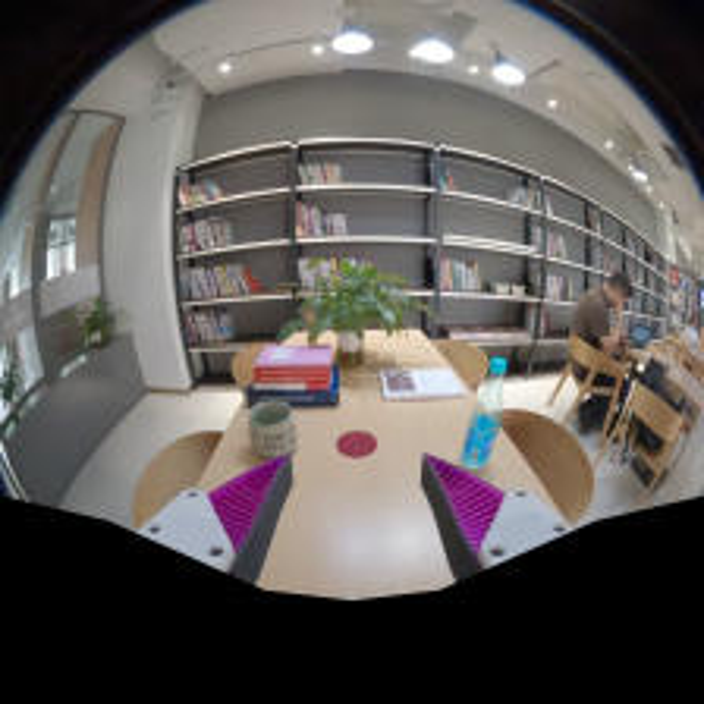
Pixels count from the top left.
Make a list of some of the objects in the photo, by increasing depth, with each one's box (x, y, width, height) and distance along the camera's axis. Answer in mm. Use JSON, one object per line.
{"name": "blue plastic bottle", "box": [459, 358, 47, 113], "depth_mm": 456}
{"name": "wooden chair", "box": [503, 409, 91, 116], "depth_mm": 501}
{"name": "ceramic cup", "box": [248, 402, 51, 54], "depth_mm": 501}
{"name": "wooden chair", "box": [132, 431, 91, 97], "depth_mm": 558}
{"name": "dark red round coaster", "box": [336, 431, 41, 28], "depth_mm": 578}
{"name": "book", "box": [248, 365, 91, 40], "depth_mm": 715}
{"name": "book", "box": [380, 368, 85, 31], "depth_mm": 818}
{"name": "green potted plant", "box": [277, 261, 160, 104], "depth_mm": 847}
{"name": "wooden chair", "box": [229, 343, 35, 47], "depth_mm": 1085}
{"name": "wooden chair", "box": [434, 339, 56, 54], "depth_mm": 1162}

